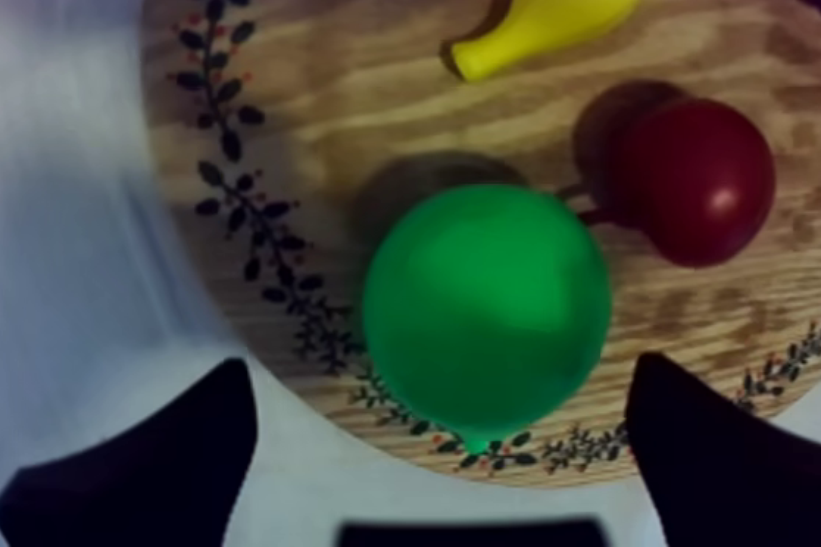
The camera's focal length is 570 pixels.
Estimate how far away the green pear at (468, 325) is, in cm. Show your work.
Real size ≈ 7.0 cm
Edges: (395, 399), (576, 218)
Size in the image = √((576 − 395)² + (399 − 218)²) = 256 px
Depth = focal length × real size / size in the image = 570 × 7.0 / 256 = 15.6 cm
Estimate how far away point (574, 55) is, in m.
0.167
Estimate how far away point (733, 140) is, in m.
0.143
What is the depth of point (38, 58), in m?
0.141
